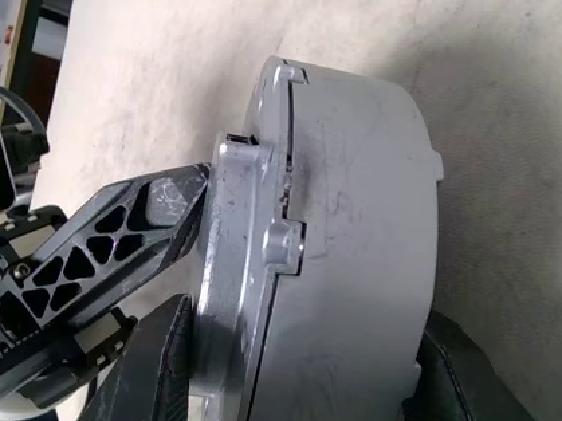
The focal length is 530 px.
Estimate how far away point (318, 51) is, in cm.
16.9
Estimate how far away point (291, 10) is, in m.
0.19
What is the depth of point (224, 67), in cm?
22.9
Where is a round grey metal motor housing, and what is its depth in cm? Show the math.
Position in the image: (348, 303)
Edges: (205, 271), (433, 288)
Size in the image = √((433 - 205)² + (288 - 271)²) = 229 px
Physical size ≈ 3.4 cm
Distance from the camera = focal length × physical size / size in the image = 530 × 3.4 / 229 = 7.9 cm
